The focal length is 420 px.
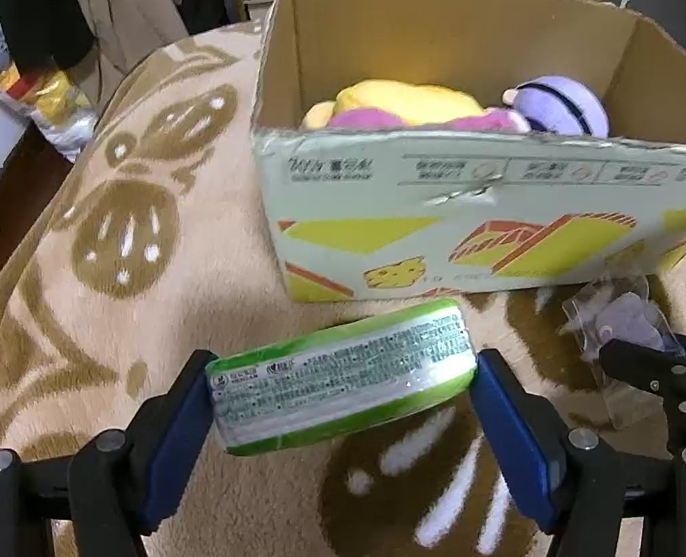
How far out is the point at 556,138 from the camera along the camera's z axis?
4.47 inches

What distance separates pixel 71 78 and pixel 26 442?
85.9 cm

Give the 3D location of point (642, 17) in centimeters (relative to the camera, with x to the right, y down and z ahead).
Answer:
(20.6, -17.3, 18.7)

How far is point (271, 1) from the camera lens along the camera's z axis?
2.655 ft

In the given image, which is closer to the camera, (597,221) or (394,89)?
(597,221)

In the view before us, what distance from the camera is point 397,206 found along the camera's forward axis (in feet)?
0.470

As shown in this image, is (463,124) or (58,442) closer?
(463,124)

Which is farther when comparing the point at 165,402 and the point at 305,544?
the point at 305,544

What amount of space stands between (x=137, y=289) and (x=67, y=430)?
0.099 m

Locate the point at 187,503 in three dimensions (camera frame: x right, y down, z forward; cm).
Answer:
(-7.5, 11.1, 17.2)

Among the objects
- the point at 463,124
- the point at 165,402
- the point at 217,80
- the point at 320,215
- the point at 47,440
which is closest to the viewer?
the point at 165,402

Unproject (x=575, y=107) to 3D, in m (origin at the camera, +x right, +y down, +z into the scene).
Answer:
(0.144, -0.103, 0.213)

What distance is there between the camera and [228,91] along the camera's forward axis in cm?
32.1

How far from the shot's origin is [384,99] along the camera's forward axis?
0.669ft

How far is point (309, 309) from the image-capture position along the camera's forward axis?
0.215 m

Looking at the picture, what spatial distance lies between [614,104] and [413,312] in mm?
268

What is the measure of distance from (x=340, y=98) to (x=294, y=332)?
12.9 centimetres

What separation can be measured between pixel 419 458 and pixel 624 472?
130mm

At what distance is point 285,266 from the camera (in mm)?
177

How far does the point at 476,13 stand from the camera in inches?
8.07

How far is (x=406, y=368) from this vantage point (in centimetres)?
10.8

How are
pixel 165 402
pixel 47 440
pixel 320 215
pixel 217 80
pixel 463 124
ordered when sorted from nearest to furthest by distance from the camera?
1. pixel 165 402
2. pixel 320 215
3. pixel 463 124
4. pixel 47 440
5. pixel 217 80

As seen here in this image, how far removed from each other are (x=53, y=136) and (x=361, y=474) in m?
1.064
